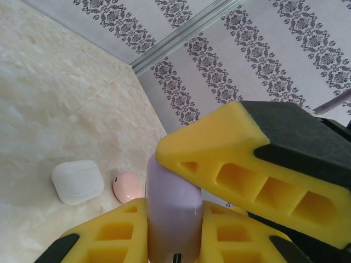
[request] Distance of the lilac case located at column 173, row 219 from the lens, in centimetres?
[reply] 6.9 centimetres.
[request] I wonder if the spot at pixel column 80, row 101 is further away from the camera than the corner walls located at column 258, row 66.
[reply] no
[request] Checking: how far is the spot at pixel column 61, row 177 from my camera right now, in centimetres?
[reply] Depth: 21.0 centimetres.
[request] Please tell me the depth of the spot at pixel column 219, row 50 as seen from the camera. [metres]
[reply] Close to 0.658 metres.
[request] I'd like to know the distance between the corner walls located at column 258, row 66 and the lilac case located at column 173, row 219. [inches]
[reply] 25.5 inches or so.
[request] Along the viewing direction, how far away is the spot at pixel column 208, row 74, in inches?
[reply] Maybe 26.3 inches.
